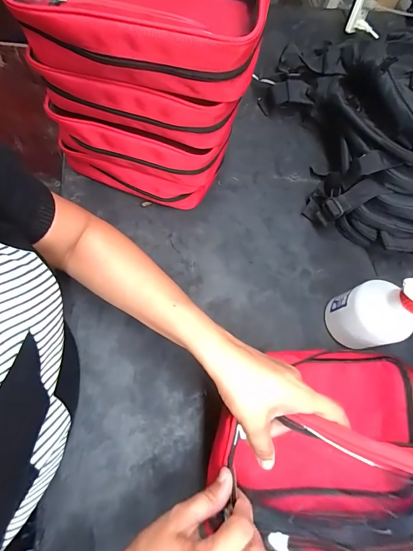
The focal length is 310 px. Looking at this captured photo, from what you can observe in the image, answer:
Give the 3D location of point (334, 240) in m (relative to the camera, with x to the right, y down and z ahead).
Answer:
(0.216, -0.065, 0.536)

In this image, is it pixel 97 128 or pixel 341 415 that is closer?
pixel 341 415

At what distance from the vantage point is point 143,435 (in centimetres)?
40.8

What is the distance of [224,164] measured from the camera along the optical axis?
21.42 inches

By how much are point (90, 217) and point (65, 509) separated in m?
0.322

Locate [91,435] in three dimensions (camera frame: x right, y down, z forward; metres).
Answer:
(-0.138, 0.186, 0.400)

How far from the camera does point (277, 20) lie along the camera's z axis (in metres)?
0.706

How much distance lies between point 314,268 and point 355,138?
0.221m

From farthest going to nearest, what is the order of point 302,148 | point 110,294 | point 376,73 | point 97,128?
point 302,148 > point 376,73 > point 97,128 > point 110,294

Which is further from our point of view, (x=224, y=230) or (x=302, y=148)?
(x=302, y=148)

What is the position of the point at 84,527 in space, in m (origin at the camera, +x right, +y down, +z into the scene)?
(-0.135, 0.268, 0.378)

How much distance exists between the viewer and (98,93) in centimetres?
32.9

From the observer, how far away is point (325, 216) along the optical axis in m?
0.490

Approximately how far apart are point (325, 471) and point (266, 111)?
601 mm

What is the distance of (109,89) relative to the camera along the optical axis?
32.2cm

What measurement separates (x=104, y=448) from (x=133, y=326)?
0.144 metres

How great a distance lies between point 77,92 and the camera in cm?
33.5

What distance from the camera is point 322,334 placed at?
1.555 feet

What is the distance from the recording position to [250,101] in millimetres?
596

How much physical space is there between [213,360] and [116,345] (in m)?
0.191

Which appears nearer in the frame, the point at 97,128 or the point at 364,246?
the point at 97,128

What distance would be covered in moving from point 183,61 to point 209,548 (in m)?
0.402

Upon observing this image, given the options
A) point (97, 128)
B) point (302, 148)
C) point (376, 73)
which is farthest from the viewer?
point (302, 148)
